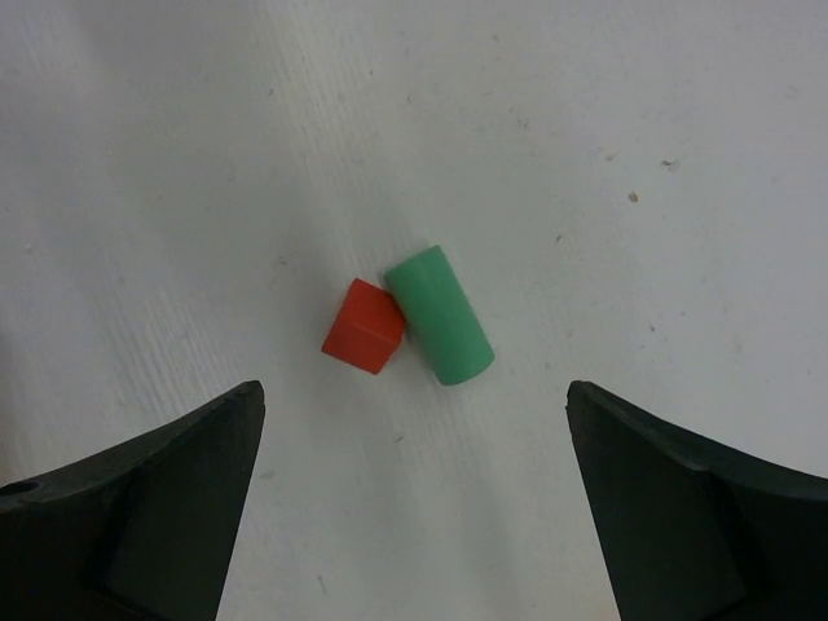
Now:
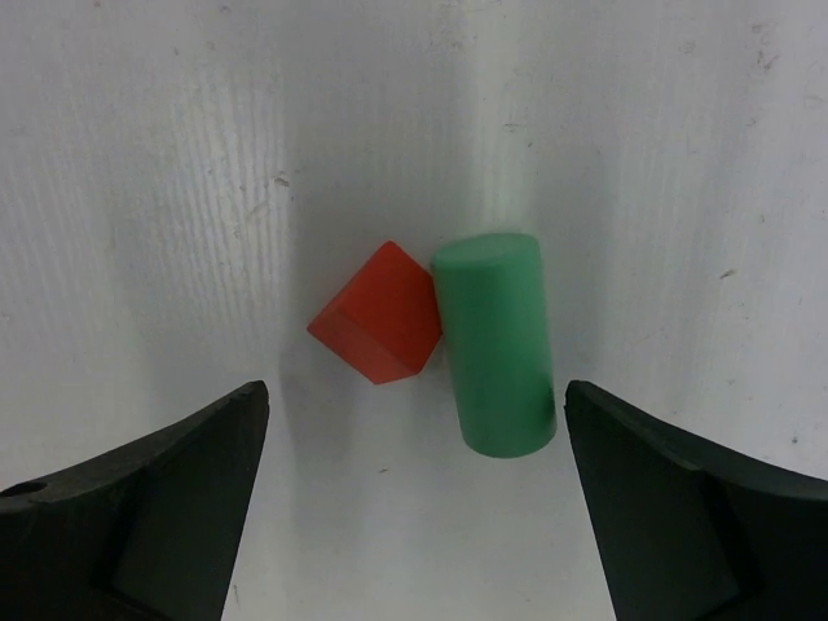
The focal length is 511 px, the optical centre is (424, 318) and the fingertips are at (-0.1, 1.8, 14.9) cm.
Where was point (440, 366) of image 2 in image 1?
[412, 347]
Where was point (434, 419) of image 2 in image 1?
[421, 388]
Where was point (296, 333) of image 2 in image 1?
[315, 356]
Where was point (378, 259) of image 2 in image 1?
[353, 291]
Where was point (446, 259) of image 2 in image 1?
[394, 272]
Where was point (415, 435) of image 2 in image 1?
[414, 403]
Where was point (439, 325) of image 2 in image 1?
[402, 318]
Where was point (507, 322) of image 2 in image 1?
[440, 294]
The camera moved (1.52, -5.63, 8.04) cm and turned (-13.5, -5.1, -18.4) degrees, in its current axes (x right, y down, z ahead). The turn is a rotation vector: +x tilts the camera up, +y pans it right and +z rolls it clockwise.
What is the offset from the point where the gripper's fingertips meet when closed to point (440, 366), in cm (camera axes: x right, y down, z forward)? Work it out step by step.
Same point in image 1: (412, 347)
Lens distortion: small
With the camera's turn undone = (412, 347) rotated by (13.5, 5.1, 18.4) degrees = (468, 230)
Parallax in y = 230 - 366 = -136 px
Pixels from centre = 230 - 318 = -88 px
Depth = (focal length · move down - pixels from centre · move ahead) / parallax = (511 · (-5.63) - (-88) · 8.04) / (-136) = (-2876.93 - (-707.52)) / (-136) = -2169.41 / (-136) = 16.0 cm
Right of the camera = (x - centre x) · depth / focal length = (440 - 424) · 16.0 / 511 = 0.5 cm
Down from the camera = (y - centre y) · depth / focal length = (366 - 318) · 16.0 / 511 = 1.5 cm
From the fingertips = (right, down, depth) - fingertips = (0.5, 1.5, 16.0) - (-0.1, 1.8, 14.9) = (0.6, -0.3, 1.1) cm
Would the fingertips close on that exact spot? maybe
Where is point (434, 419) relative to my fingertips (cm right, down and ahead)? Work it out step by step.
Same point in image 1: (421, 388)
Lens distortion: small
With the camera's turn undone = (421, 388) rotated by (13.5, 5.1, 18.4) degrees = (463, 272)
Parallax in y = 272 - 419 = -147 px
Pixels from centre = 272 - 318 = -46 px
Depth = (focal length · move down - pixels from centre · move ahead) / parallax = (511 · (-5.63) - (-46) · 8.04) / (-147) = (-2876.93 - (-369.84)) / (-147) = -2507.09 / (-147) = 17.1 cm
Right of the camera = (x - centre x) · depth / focal length = (434 - 424) · 17.1 / 511 = 0.3 cm
Down from the camera = (y - centre y) · depth / focal length = (419 - 318) · 17.1 / 511 = 3.4 cm
From the fingertips = (right, down, depth) - fingertips = (0.3, 3.4, 17.1) - (-0.1, 1.8, 14.9) = (0.4, 1.6, 2.2) cm
Would the fingertips close on that exact spot? no
